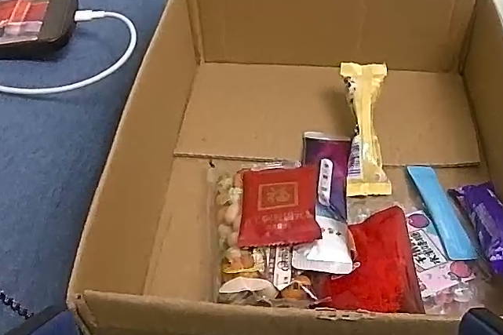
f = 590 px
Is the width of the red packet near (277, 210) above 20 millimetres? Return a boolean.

true

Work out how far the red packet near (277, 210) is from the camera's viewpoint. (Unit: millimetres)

approx. 398 millimetres

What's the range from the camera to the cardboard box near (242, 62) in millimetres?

approx. 568 millimetres

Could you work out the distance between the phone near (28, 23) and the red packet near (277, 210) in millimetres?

approx. 229 millimetres

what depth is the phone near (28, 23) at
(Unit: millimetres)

approx. 395 millimetres

